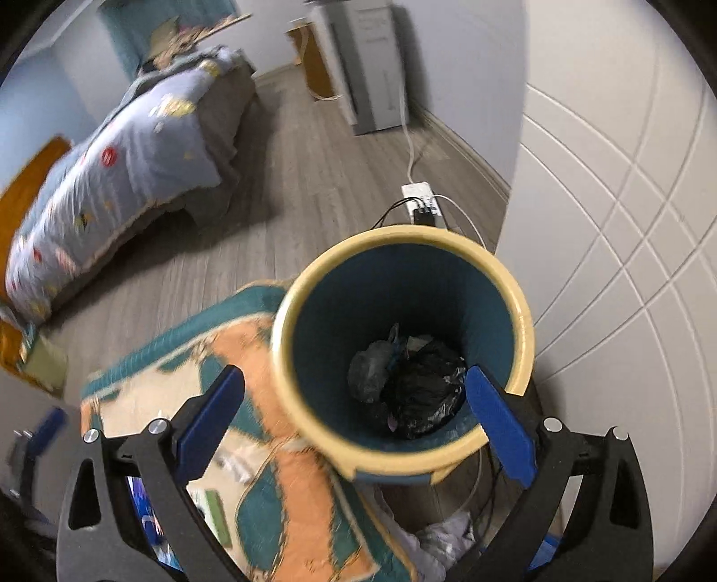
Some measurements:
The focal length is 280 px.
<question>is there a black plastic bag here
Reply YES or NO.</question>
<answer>YES.</answer>
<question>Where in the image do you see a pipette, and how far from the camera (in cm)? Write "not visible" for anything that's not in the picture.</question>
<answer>not visible</answer>
